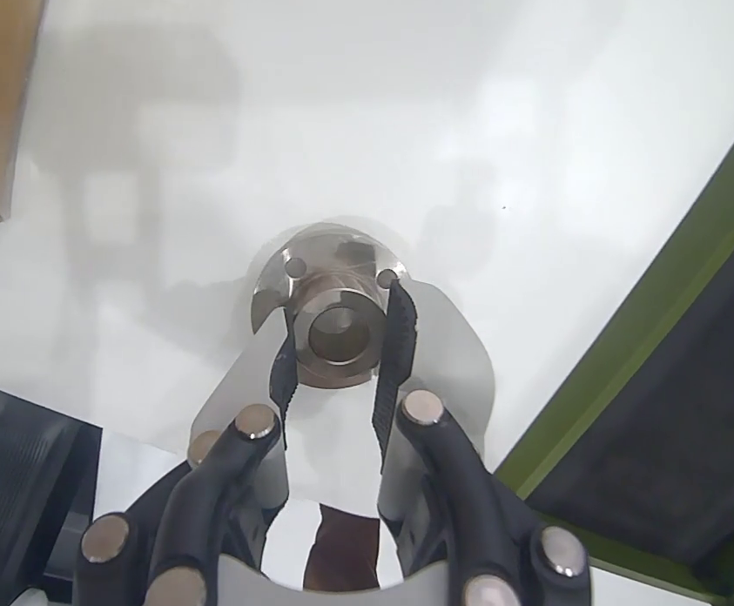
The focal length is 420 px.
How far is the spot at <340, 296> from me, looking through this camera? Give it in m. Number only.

0.125

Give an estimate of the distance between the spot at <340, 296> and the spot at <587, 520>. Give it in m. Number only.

0.498

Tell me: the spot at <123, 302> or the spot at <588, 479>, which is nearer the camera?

spot at <123, 302>

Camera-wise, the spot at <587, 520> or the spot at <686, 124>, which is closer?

spot at <686, 124>

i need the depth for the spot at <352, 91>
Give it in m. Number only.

0.130

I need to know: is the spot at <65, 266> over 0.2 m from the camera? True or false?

False.

